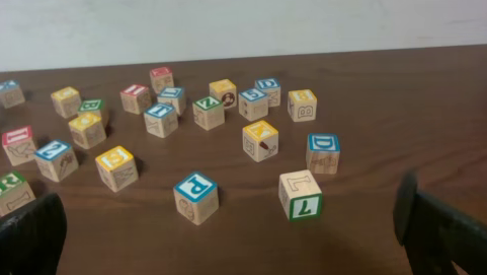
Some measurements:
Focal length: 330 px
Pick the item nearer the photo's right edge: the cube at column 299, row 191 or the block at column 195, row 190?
the cube
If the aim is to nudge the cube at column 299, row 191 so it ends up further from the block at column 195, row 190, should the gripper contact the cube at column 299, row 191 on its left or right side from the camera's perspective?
left
